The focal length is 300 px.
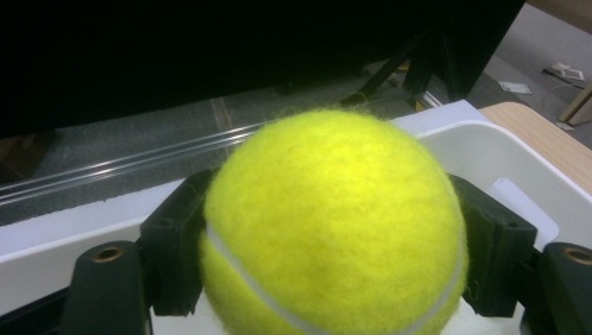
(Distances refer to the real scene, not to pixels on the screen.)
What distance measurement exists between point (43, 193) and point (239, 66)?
0.833m

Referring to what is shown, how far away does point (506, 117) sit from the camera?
1.186 feet

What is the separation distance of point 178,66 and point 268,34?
0.325 m

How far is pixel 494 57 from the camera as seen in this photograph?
1.717 meters

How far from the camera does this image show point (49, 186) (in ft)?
3.560

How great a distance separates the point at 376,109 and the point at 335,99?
0.658 feet

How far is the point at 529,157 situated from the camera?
0.525 feet

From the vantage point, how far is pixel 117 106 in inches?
42.55

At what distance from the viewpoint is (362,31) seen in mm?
1141

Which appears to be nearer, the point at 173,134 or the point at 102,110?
the point at 102,110

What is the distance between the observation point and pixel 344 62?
125.7 centimetres

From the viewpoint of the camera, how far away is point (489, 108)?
373 mm

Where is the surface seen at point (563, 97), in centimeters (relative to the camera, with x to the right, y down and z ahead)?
(132.1, -35.1, 148.0)

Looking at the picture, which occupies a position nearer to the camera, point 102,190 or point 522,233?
point 522,233

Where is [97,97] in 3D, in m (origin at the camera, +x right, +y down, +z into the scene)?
(-0.672, -0.243, 1.022)

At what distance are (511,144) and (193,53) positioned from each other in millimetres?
1017

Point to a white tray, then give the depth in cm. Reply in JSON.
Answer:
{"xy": [506, 150], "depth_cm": 17.0}

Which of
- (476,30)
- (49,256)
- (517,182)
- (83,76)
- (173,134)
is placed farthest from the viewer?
(173,134)

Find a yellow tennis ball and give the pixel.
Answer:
[335,215]
